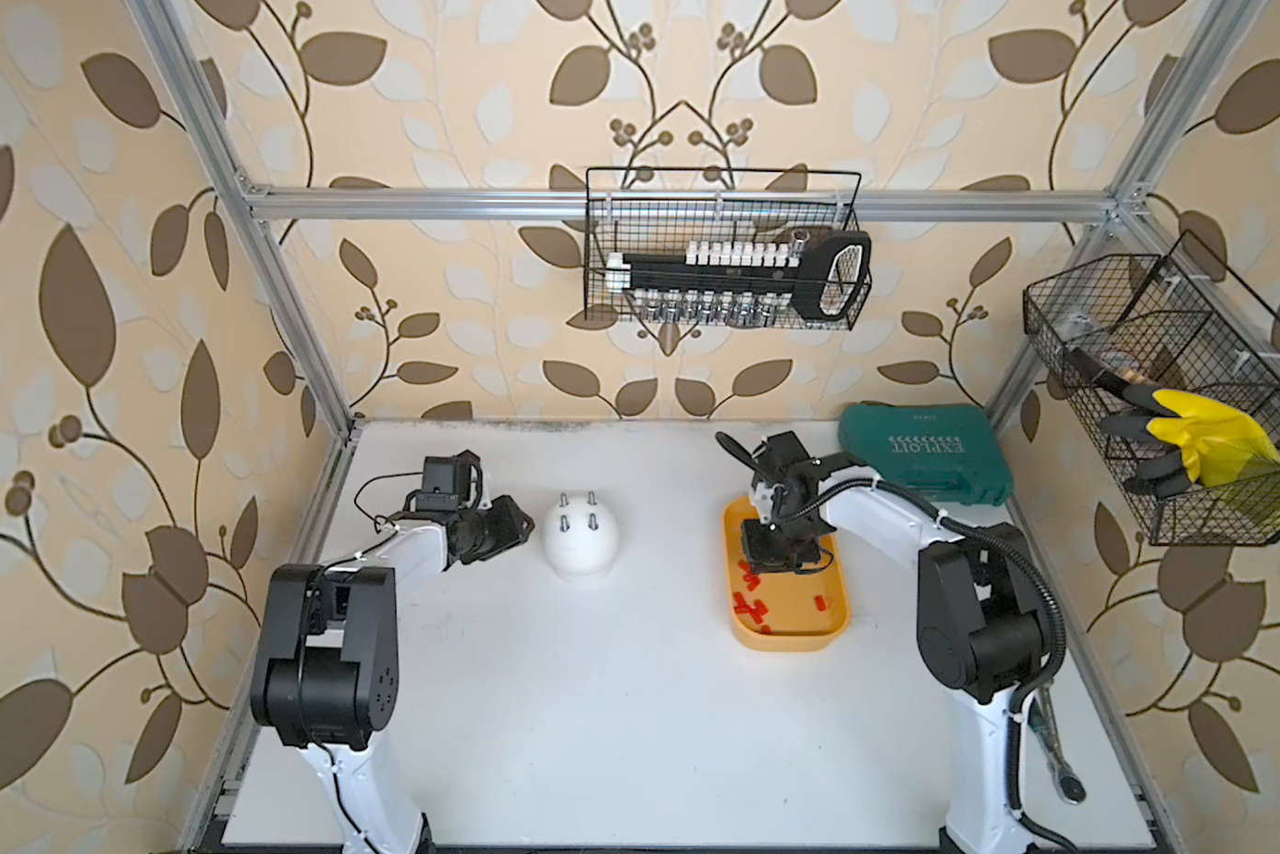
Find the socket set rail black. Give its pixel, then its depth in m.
(761, 280), 0.848 m
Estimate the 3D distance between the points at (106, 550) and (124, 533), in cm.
3.0
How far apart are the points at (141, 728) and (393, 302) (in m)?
0.671
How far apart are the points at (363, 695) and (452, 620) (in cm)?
48.4
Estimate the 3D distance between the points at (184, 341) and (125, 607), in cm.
32.9
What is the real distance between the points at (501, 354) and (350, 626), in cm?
71.9
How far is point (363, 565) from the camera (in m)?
0.566
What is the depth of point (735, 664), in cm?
95.7
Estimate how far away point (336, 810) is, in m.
0.588
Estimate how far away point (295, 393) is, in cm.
112.6
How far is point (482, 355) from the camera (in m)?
1.149
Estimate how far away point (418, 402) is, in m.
1.241
